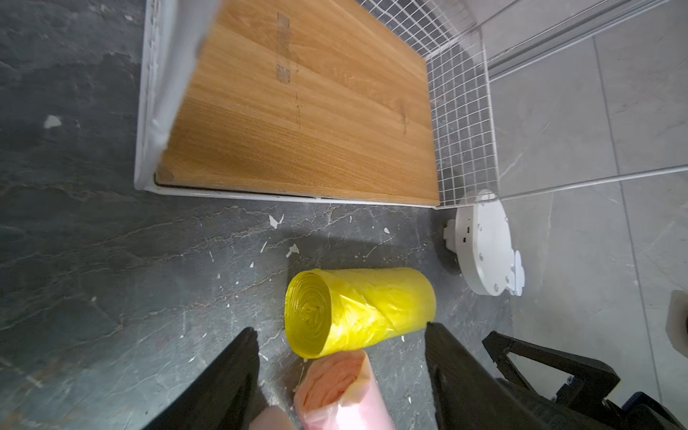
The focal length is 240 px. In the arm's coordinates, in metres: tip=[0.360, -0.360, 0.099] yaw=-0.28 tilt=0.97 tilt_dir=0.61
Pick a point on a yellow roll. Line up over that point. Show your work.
Yellow roll: at (349, 308)
Going straight down, the gripper lands at: (256, 313)
Offset right in the picture ≈ 0.033 m
Offset up in the picture ≈ 0.004 m
Picture right, in the arm's axes = (cos(yaw), sin(yaw)) = (cos(-0.28), sin(-0.28)) = (0.961, -0.276)
Picture up, in the arm's axes = (-sin(yaw), cos(yaw)) = (0.276, 0.961)
Move = offset right × picture right + offset up × picture up = 0.033 × (0.961, -0.276) + 0.004 × (0.276, 0.961) = (0.033, -0.005) m
Goal = tip + move = (0.360, -0.360) + (0.033, -0.005) = (0.393, -0.365) m
Distance to move = √(0.033² + (-0.005)²) = 0.033 m
Lined up before moving (within 0.02 m)? 0.033 ≥ 0.02, so no
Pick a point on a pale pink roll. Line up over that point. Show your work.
Pale pink roll: at (338, 397)
Going straight down, the gripper lands at: (256, 313)
Offset right in the picture ≈ 0.040 m
Offset up in the picture ≈ -0.047 m
Picture right, in the arm's axes = (cos(yaw), sin(yaw)) = (cos(-0.28), sin(-0.28)) = (0.961, -0.276)
Picture up, in the arm's axes = (-sin(yaw), cos(yaw)) = (0.276, 0.961)
Move = offset right × picture right + offset up × picture up = 0.040 × (0.961, -0.276) + (-0.047) × (0.276, 0.961) = (0.025, -0.056) m
Goal = tip + move = (0.360, -0.360) + (0.025, -0.056) = (0.385, -0.416) m
Distance to move = √(0.025² + (-0.056)²) = 0.061 m
Lined up before moving (within 0.02 m)? 0.061 ≥ 0.02, so no
